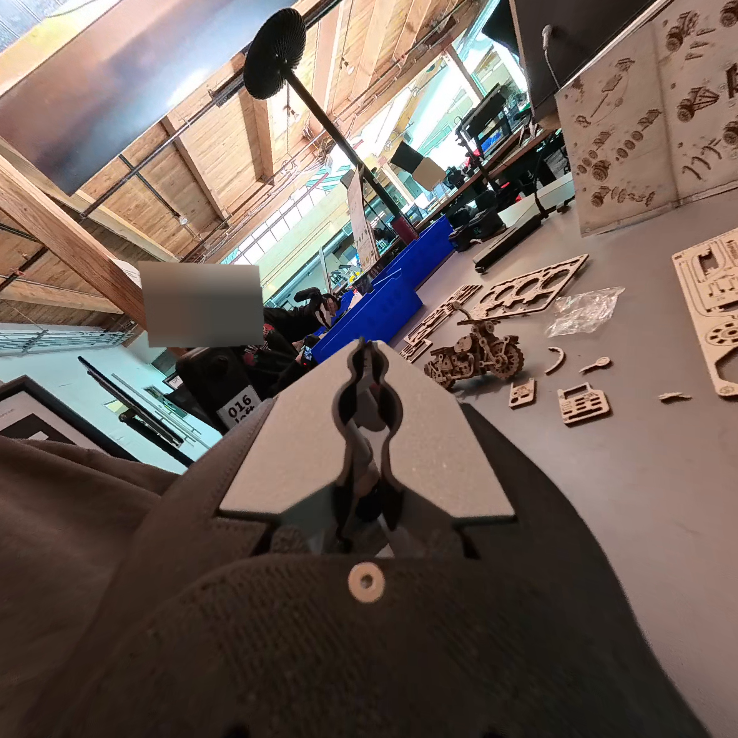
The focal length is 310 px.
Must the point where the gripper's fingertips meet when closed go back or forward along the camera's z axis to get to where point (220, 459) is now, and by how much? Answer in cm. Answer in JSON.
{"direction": "back", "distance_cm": 7.7}

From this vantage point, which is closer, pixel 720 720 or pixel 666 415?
pixel 720 720

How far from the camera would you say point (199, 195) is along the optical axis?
185.34 inches

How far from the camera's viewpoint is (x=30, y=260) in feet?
9.842

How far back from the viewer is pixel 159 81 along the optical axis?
191.2cm

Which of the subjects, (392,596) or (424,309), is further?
(424,309)

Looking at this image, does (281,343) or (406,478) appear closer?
(406,478)

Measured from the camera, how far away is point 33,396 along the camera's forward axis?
0.646 metres

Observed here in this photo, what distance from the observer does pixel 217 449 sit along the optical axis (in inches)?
3.08

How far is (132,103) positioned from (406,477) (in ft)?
9.364

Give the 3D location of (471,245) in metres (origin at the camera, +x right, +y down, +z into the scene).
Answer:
(0.286, -0.345, 0.867)

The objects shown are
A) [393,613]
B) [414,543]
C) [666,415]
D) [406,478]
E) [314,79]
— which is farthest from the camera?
[314,79]

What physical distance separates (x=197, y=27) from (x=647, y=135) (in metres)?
2.794

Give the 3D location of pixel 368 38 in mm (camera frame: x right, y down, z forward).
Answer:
(-9, -5212, 4879)

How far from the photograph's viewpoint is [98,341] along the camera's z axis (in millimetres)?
4789

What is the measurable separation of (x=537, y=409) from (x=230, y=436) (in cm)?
24.1

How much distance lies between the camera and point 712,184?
0.281 meters

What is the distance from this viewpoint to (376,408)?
8.65 inches

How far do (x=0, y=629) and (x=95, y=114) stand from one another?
2753 millimetres

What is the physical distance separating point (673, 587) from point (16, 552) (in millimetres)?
370

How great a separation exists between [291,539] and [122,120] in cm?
282.8

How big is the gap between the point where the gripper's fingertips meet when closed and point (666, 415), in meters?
0.175

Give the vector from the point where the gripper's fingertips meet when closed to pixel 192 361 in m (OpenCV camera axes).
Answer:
(-0.139, 0.008, 0.091)

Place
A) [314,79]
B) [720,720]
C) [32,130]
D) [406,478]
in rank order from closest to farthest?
[406,478] < [720,720] < [32,130] < [314,79]

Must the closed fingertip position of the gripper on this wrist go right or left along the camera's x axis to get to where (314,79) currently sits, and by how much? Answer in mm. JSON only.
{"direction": "left", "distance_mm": 785}

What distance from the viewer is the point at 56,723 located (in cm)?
4.0

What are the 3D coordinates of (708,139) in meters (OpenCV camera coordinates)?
(0.300, -0.202, 0.273)
